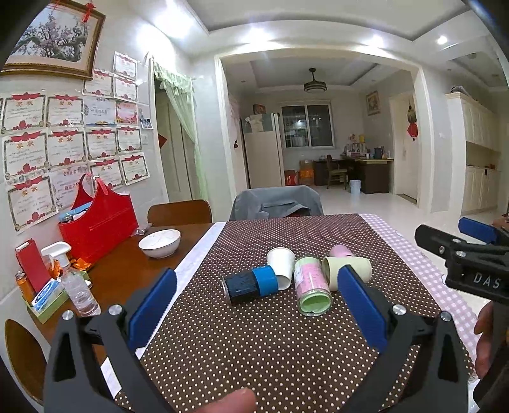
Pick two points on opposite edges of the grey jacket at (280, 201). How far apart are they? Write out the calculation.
Physical size ≈ 50.3 cm
Edge pixels: (232, 205), (320, 199)
Apparent size = √((320 − 232)² + (205 − 199)²) = 88 px
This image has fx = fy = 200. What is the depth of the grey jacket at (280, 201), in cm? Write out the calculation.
Depth = focal length × physical size / apparent size = 200 × 50.3 / 88 = 114.3 cm
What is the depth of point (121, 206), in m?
0.806
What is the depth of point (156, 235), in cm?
71.9
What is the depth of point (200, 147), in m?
2.382
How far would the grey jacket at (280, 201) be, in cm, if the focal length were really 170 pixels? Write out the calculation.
Depth = focal length × physical size / apparent size = 170 × 50.3 / 88 = 97.2 cm
